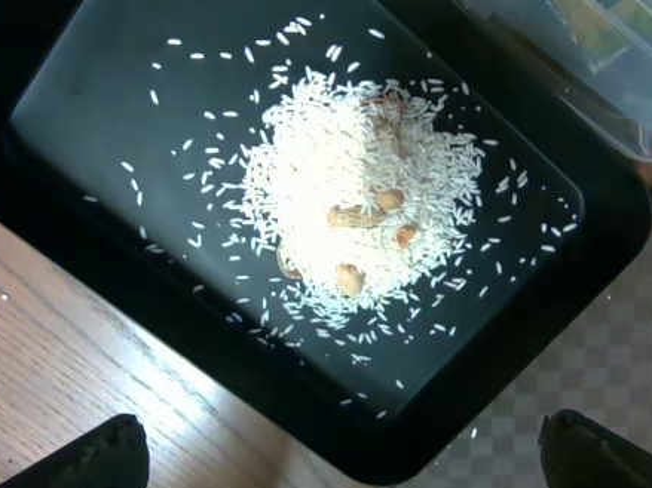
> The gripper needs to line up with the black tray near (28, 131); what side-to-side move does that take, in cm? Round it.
15 cm to the left
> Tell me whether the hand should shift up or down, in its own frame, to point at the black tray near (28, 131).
up
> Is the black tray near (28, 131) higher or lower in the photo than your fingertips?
higher
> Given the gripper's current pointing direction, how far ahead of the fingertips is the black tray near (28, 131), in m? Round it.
~0.17 m
